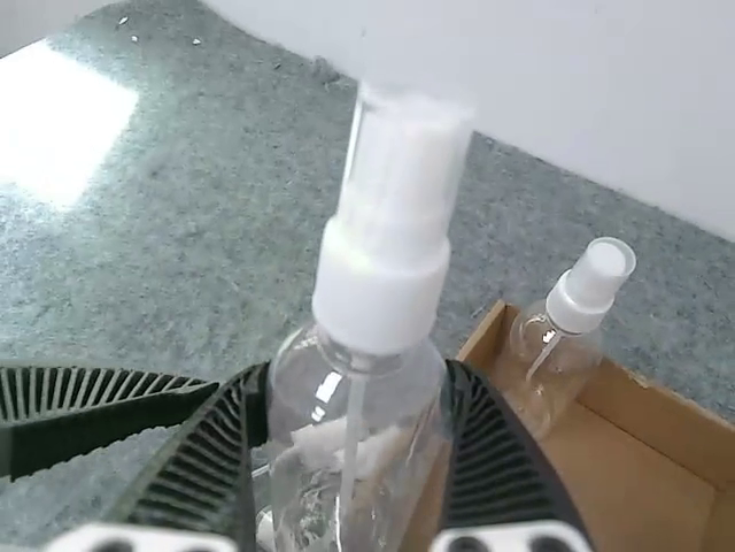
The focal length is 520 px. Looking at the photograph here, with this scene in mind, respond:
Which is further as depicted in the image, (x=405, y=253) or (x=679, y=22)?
(x=679, y=22)

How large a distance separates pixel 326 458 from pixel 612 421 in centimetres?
27.7

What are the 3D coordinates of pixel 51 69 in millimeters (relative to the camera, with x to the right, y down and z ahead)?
(-344, -218, 544)

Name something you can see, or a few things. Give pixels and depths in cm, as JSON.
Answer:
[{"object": "capped bottle", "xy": [346, 392], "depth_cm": 11.1}, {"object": "cardboard box", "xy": [643, 403], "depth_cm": 31.4}]

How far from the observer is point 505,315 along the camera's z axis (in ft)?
1.096

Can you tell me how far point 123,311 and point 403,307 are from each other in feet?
1.092

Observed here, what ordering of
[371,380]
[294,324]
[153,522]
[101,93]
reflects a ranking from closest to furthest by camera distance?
[153,522], [371,380], [294,324], [101,93]

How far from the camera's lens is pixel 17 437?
12.7cm

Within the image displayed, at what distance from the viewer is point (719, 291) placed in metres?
0.428

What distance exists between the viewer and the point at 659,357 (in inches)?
15.24

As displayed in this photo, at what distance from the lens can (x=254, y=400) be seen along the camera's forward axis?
4.50 inches

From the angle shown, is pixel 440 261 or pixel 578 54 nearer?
pixel 440 261

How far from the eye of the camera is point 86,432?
0.468 ft

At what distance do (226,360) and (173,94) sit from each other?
1.055ft

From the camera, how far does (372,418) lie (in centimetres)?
11.4

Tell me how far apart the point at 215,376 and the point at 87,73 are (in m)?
0.395

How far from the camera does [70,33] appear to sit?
23.09 inches

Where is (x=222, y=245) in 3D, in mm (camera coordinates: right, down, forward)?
(-125, -26, 416)
